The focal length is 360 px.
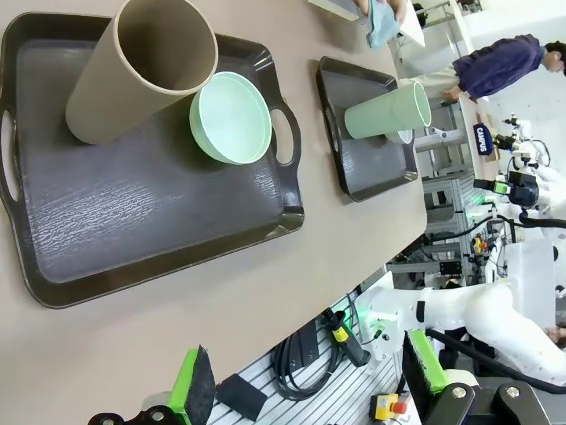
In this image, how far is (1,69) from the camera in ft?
0.79

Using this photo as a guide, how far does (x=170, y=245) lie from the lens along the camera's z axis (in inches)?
15.38

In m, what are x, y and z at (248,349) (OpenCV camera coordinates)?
(-0.047, 0.184, 0.462)

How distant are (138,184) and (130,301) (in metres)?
0.12

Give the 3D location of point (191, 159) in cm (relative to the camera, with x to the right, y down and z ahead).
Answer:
(-11.0, -6.4, 42.5)

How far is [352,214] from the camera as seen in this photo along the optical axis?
69.9cm

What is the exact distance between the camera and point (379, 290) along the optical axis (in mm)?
1000

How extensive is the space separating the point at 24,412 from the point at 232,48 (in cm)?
51.2

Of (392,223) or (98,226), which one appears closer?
(98,226)

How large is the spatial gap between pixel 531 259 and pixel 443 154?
2552mm

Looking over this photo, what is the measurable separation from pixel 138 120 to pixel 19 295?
0.631 ft

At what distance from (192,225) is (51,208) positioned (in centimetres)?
16.8

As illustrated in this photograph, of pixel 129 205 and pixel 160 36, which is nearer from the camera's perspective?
pixel 160 36

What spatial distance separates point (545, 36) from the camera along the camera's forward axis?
285.4cm

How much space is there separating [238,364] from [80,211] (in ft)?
0.90

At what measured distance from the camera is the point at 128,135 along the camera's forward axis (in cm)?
36.3

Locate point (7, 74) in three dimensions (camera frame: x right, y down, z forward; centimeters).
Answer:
(-25.8, -12.8, 25.0)

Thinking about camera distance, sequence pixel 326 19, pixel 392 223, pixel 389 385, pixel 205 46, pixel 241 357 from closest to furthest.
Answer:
pixel 205 46 < pixel 241 357 < pixel 326 19 < pixel 392 223 < pixel 389 385

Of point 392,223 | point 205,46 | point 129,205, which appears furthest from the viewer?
point 392,223

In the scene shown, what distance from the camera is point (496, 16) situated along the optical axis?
290.2 centimetres

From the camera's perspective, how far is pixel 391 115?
2.083 ft

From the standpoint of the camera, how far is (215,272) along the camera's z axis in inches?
17.33
